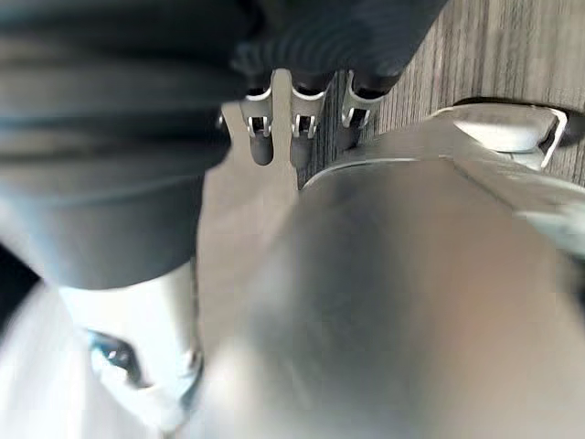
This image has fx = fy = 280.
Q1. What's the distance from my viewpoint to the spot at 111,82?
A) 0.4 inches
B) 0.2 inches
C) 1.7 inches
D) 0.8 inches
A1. C

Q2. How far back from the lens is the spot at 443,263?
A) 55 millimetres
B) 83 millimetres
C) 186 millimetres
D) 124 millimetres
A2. B

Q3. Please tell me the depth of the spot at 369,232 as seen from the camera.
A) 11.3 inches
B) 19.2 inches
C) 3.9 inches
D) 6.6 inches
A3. C

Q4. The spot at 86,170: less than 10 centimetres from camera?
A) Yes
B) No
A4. A

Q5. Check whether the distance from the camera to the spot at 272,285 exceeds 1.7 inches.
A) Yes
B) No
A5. A

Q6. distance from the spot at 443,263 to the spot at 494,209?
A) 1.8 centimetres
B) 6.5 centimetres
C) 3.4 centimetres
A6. C

